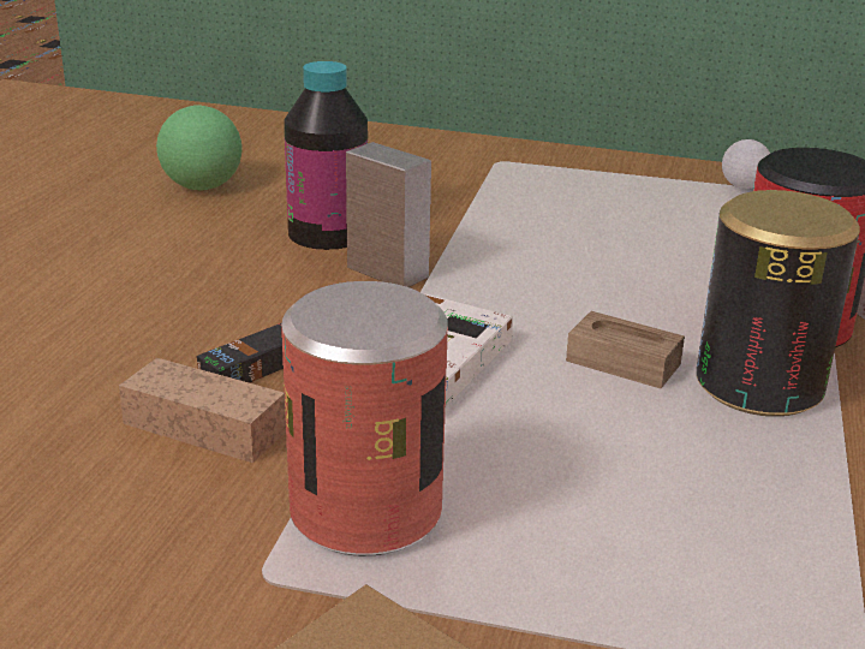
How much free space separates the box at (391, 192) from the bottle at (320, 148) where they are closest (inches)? About 0.9in
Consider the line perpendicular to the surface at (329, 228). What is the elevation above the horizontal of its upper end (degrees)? About 1 deg
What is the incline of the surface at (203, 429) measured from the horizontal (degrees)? About 90 deg
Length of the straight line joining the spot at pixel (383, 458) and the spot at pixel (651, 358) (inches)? About 8.8in
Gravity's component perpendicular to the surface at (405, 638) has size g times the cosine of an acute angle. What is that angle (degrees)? About 0 deg
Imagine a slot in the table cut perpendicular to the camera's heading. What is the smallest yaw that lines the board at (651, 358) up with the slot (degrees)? About 30 deg
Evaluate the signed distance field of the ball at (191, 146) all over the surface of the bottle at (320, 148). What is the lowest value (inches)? About 3.0in
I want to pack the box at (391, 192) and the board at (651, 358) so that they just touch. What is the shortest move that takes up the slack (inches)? About 5.2in
